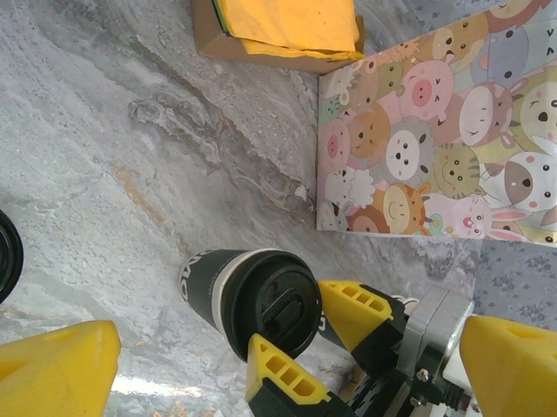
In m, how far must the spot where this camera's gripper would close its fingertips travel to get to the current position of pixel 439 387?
0.112

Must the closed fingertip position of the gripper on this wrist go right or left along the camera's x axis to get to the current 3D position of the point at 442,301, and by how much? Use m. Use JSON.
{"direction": "right", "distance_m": 0.085}

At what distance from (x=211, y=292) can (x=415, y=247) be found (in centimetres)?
47.1

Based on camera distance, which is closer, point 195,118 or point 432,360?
point 432,360

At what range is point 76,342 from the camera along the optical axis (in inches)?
3.03

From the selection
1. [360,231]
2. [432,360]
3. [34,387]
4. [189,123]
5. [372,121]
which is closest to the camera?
[34,387]

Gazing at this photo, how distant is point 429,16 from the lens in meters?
0.645

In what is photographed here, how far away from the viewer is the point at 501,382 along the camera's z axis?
0.077 m

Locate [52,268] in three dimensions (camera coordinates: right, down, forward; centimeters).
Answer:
(-18.8, 4.8, 27.7)

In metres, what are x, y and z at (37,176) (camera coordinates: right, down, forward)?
(-0.196, -0.026, 0.270)

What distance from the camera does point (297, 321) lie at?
261mm

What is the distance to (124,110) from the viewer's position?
0.311 meters

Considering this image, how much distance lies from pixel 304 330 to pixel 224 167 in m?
0.197

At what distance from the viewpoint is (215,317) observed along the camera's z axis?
25.3cm

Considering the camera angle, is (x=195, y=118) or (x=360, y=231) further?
(x=360, y=231)

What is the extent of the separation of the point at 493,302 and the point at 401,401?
0.774 meters

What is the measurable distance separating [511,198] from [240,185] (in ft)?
0.859

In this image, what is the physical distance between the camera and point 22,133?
0.263 m

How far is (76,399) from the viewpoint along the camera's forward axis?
7.7 cm

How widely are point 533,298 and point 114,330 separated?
0.932 m

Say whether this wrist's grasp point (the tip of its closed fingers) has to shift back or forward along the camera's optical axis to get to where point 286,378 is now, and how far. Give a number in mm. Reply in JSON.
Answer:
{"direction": "forward", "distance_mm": 114}

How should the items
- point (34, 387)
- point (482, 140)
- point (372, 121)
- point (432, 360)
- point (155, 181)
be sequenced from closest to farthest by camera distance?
point (34, 387), point (432, 360), point (482, 140), point (155, 181), point (372, 121)

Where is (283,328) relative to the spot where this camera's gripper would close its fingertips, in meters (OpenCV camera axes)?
(-0.001, 0.054, 0.159)

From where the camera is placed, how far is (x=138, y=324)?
1.051 ft

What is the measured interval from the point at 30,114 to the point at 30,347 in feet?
0.861

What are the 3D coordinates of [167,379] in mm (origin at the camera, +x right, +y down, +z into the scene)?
(-115, 170, 338)
